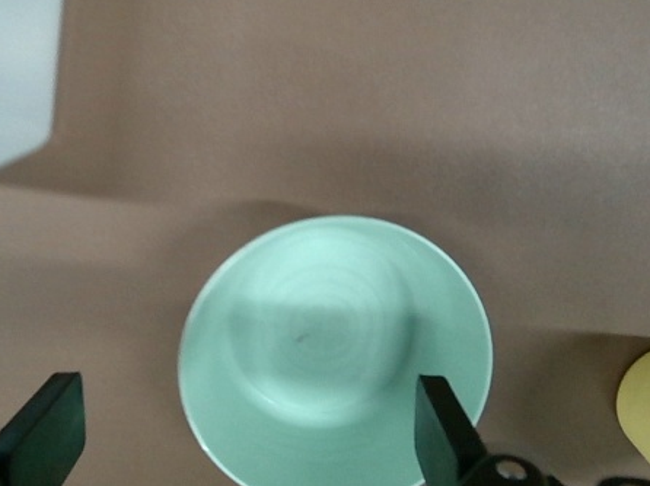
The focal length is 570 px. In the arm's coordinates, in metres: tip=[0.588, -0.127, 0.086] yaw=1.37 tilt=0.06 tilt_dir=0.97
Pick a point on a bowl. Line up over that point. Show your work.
Bowl: pixel (314, 331)
Spot straight below the gripper: (250, 313)
Offset right in the picture ≈ 0.027 m
Offset up in the picture ≈ -0.010 m
Picture right, in the arm's axes = (cos(yaw), sin(yaw)) = (cos(1.37), sin(1.37)) = (0.199, 0.980)
Picture up, in the arm's axes = (-sin(yaw), cos(yaw)) = (-0.980, 0.199)
Move = offset right * picture right + offset up * picture up = 0.027 * (0.199, 0.980) + (-0.010) * (-0.980, 0.199) = (0.015, 0.024) m
New position = tip + move = (0.588, -0.127) + (0.015, 0.024) = (0.603, -0.103) m
Length of the move = sqrt(0.015^2 + 0.024^2) = 0.028 m
Already lined up (within 0.02 m)? 0.028 >= 0.02, so no
